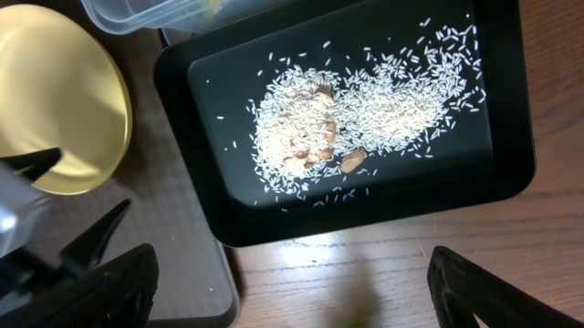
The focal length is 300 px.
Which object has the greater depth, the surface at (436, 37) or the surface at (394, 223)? The surface at (394, 223) is further.
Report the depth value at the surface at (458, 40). Around 23.3 centimeters.
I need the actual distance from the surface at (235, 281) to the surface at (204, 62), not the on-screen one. I'd say 24.0 centimeters.
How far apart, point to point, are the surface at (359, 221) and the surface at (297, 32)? Roughly 17.3 centimeters.
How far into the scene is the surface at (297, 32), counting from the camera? Estimated at 25.2 centimeters.
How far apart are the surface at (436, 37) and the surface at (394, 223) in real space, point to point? Close to 16.9 centimeters.
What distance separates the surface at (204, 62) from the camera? Depth: 27.3 centimeters.
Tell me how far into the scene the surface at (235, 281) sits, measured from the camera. The camera is 34.0 centimeters from the surface at (235, 281).
